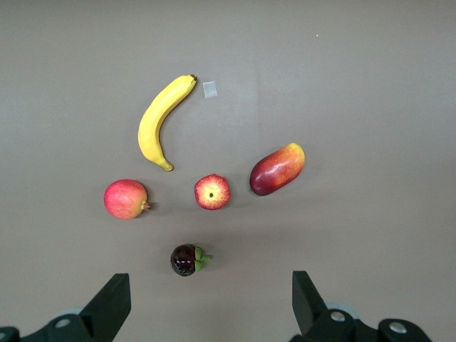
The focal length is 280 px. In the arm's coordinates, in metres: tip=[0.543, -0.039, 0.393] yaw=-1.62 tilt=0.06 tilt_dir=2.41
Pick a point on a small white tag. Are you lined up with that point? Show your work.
Small white tag: pixel (209, 88)
Going straight down, the gripper lands at: (232, 178)
Offset right in the picture ≈ -0.042 m
Offset up in the picture ≈ 0.178 m
Picture right, in the arm's axes = (cos(yaw), sin(yaw)) = (cos(-1.62), sin(-1.62)) = (-0.049, -0.999)
Picture up, in the arm's axes = (-sin(yaw), cos(yaw)) = (0.999, -0.049)
Move = offset right × picture right + offset up × picture up = -0.042 × (-0.049, -0.999) + 0.178 × (0.999, -0.049) = (0.180, 0.033) m
New position = tip + move = (0.543, -0.039) + (0.180, 0.033) = (0.723, -0.006) m
Length of the move = √(0.180² + 0.033²) = 0.183 m
Lined up (within 0.02 m)? 0.183 ≥ 0.02, so no
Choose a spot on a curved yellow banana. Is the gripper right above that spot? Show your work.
Curved yellow banana: pixel (181, 87)
Going straight down, the gripper lands at: (232, 178)
Offset right in the picture ≈ -0.092 m
Offset up in the picture ≈ 0.178 m
Picture right, in the arm's axes = (cos(yaw), sin(yaw)) = (cos(-1.62), sin(-1.62)) = (-0.049, -0.999)
Picture up, in the arm's axes = (-sin(yaw), cos(yaw)) = (0.999, -0.049)
Move = offset right × picture right + offset up × picture up = -0.092 × (-0.049, -0.999) + 0.178 × (0.999, -0.049) = (0.182, 0.083) m
New position = tip + move = (0.543, -0.039) + (0.182, 0.083) = (0.725, 0.044) m
Length of the move = √(0.182² + 0.083²) = 0.200 m
Lined up (within 0.02 m)? 0.200 ≥ 0.02, so no
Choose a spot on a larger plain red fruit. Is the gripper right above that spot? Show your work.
Larger plain red fruit: pixel (125, 196)
Going straight down, the gripper lands at: (232, 178)
Offset right in the picture ≈ -0.194 m
Offset up in the picture ≈ -0.021 m
Picture right, in the arm's axes = (cos(yaw), sin(yaw)) = (cos(-1.62), sin(-1.62)) = (-0.049, -0.999)
Picture up, in the arm's axes = (-sin(yaw), cos(yaw)) = (0.999, -0.049)
Move = offset right × picture right + offset up × picture up = -0.194 × (-0.049, -0.999) + (-0.021) × (0.999, -0.049) = (-0.011, 0.195) m
New position = tip + move = (0.543, -0.039) + (-0.011, 0.195) = (0.532, 0.156) m
Length of the move = √((-0.011)² + 0.195²) = 0.195 m
Lined up (within 0.02 m)? 0.195 ≥ 0.02, so no
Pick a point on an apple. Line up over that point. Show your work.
Apple: pixel (212, 195)
Going straight down, the gripper lands at: (232, 178)
Offset right in the picture ≈ -0.034 m
Offset up in the picture ≈ -0.021 m
Picture right, in the arm's axes = (cos(yaw), sin(yaw)) = (cos(-1.62), sin(-1.62)) = (-0.049, -0.999)
Picture up, in the arm's axes = (-sin(yaw), cos(yaw)) = (0.999, -0.049)
Move = offset right × picture right + offset up × picture up = -0.034 × (-0.049, -0.999) + (-0.021) × (0.999, -0.049) = (-0.019, 0.035) m
New position = tip + move = (0.543, -0.039) + (-0.019, 0.035) = (0.524, -0.004) m
Length of the move = √((-0.019)² + 0.035²) = 0.040 m
Already lined up (within 0.02 m)? 0.040 ≥ 0.02, so no
